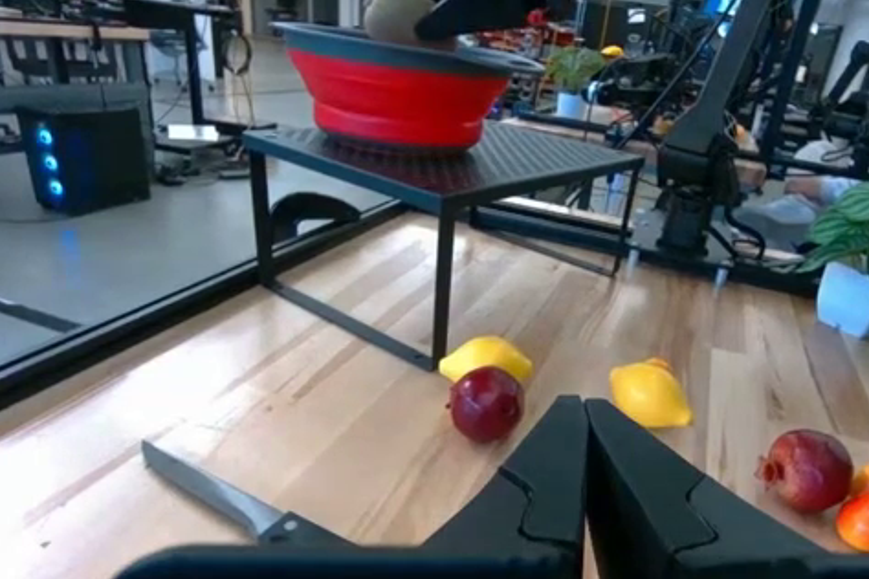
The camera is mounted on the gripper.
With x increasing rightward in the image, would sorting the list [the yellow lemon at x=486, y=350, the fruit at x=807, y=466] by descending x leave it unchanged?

No.

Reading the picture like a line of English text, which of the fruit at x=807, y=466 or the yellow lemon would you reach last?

The fruit.

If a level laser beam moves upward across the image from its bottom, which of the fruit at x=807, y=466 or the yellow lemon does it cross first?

The fruit.

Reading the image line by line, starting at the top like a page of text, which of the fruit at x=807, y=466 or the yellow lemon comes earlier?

The yellow lemon.

